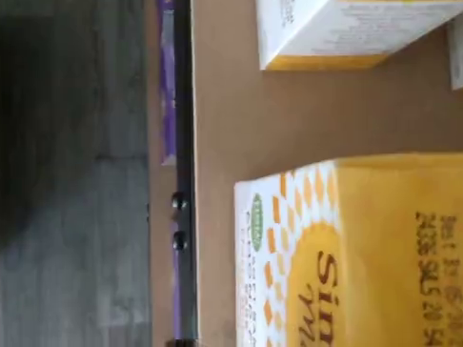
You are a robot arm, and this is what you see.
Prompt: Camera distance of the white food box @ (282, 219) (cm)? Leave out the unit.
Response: 16.2

